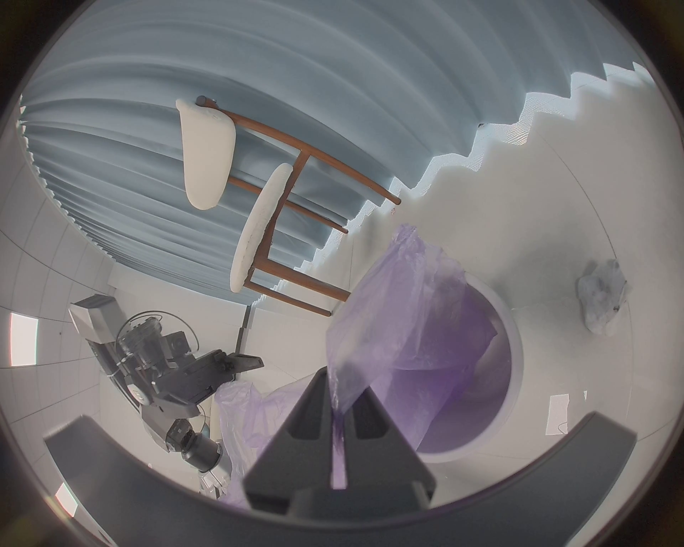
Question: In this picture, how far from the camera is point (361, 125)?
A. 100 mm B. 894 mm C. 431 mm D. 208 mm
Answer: C.

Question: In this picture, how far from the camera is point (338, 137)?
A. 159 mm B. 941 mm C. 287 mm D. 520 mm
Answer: D.

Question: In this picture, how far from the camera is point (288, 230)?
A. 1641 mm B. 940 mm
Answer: B.

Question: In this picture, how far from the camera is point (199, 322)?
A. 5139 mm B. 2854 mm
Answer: B.

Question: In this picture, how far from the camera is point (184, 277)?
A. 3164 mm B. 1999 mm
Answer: B.

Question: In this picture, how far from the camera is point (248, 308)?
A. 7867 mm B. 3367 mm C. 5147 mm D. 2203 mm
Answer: B.

